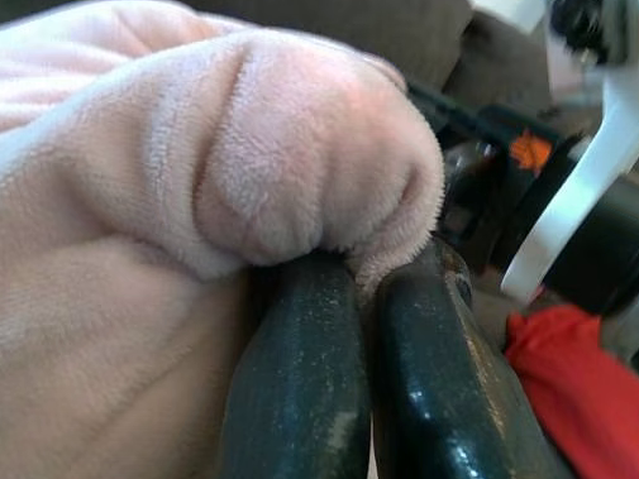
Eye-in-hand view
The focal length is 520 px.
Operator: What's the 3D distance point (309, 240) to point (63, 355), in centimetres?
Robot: 3.6 cm
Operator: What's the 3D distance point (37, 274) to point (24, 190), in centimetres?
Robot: 1.1 cm
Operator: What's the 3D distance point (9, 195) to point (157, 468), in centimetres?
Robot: 4.3 cm
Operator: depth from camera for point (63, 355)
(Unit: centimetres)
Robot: 6.7 cm
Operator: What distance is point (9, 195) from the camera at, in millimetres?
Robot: 64 mm
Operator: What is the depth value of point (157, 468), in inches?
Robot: 2.9 in
